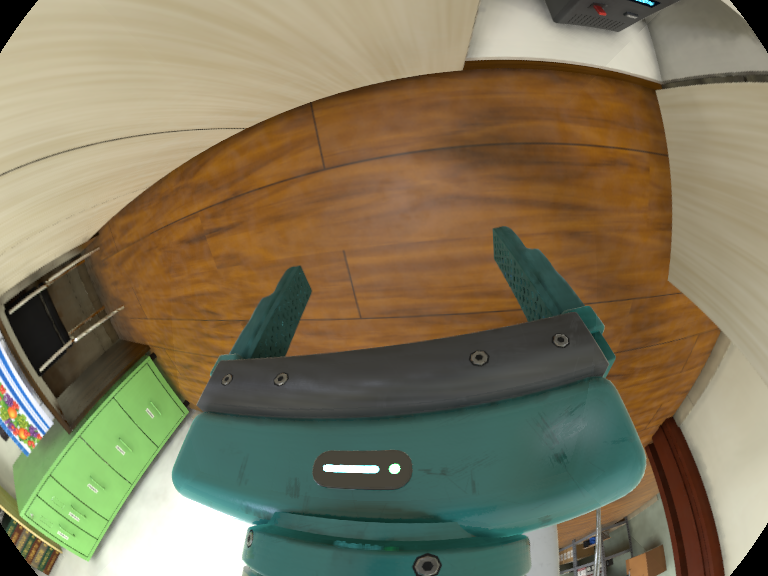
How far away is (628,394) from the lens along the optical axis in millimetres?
654

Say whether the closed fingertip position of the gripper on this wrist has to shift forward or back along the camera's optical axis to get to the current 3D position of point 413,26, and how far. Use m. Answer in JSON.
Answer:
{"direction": "forward", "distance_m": 0.029}

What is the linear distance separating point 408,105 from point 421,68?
13.2cm

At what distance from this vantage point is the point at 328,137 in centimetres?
50.5

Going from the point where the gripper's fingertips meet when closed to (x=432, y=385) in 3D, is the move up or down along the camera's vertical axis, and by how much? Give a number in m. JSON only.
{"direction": "down", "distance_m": 0.036}

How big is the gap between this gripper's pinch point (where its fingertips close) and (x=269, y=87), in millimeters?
326

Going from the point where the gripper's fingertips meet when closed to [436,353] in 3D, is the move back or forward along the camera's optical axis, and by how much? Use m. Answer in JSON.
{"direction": "back", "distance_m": 0.090}

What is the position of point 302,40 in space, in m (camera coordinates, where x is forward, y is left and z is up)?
(0.175, 0.078, 0.237)

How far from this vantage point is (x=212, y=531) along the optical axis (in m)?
0.667

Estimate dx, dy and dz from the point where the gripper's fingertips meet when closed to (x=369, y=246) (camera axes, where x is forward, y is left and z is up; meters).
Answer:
(0.455, 0.040, 0.078)

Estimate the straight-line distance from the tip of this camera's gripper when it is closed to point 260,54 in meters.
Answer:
0.251

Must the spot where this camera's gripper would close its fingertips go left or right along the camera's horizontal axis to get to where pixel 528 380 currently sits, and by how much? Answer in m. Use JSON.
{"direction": "right", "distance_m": 0.023}

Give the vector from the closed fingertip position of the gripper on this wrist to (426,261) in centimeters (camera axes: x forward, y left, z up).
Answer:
(44.5, -8.8, 4.4)

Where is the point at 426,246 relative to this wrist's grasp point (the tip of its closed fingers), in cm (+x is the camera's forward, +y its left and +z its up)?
(42.8, -8.5, 7.5)

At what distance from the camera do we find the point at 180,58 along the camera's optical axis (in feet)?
0.398

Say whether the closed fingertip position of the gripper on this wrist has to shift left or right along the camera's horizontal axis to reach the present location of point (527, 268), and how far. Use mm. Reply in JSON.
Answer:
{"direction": "right", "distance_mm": 52}

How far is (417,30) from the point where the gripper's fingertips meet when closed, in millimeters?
257

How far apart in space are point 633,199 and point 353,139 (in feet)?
2.124

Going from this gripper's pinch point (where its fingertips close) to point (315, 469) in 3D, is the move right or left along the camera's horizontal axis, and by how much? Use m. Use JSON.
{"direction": "left", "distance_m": 0.020}

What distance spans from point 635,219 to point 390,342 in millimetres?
715
